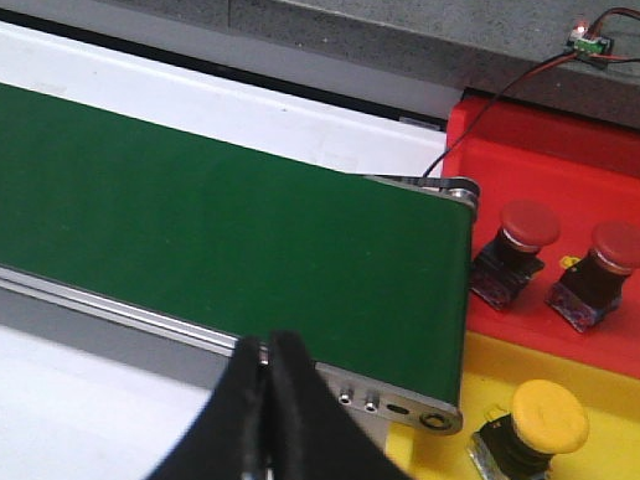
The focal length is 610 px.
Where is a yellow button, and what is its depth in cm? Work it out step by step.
Location: (551, 419)
Edges: (512, 416), (587, 416)
Span in the image = 587 - 512 = 75 px
Physical span ~ 3.6 cm
Depth = focal length * physical span / span in the image = 610 * 3.6 / 75 = 29.3 cm
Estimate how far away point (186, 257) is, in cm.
36.4
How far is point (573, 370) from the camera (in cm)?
38.0
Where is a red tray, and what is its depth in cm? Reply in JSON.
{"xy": [594, 171], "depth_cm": 54.3}
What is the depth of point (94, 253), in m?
0.359
